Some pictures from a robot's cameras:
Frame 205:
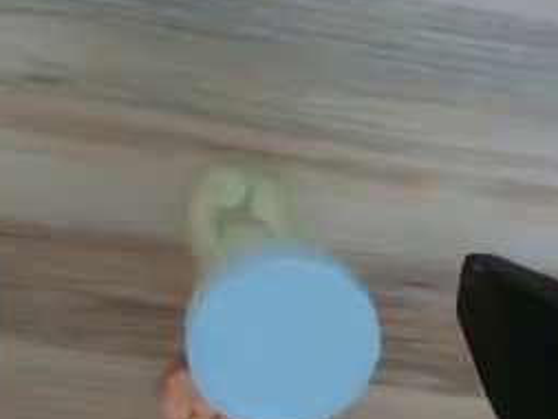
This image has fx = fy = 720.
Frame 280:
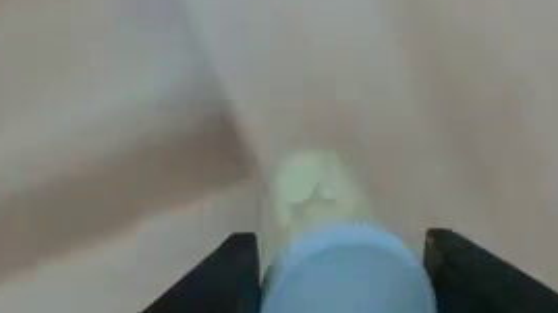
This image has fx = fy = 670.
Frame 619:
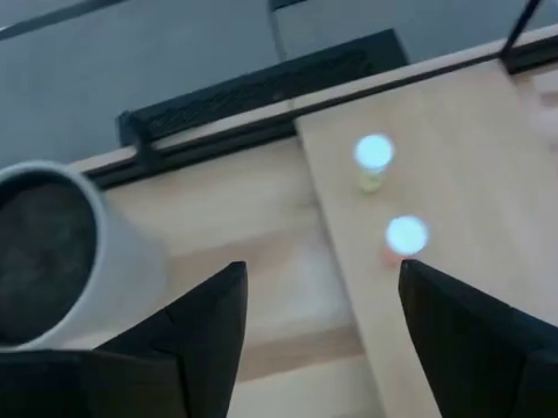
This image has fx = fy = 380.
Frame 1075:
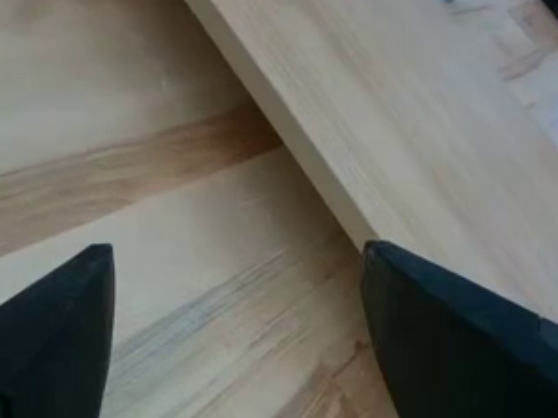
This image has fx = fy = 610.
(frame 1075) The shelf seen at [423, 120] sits 31 cm from the camera.
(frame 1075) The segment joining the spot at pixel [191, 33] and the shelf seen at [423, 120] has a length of 13 cm.
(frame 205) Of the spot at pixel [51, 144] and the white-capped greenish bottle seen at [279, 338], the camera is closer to the white-capped greenish bottle seen at [279, 338].
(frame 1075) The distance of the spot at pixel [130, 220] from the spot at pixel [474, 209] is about 16 cm.
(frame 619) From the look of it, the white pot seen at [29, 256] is 27 cm from the camera.
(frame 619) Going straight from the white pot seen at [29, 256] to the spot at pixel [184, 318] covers 26 cm.
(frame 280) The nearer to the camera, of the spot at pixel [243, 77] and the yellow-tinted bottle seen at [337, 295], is the yellow-tinted bottle seen at [337, 295].
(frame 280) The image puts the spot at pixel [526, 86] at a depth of 20 cm.
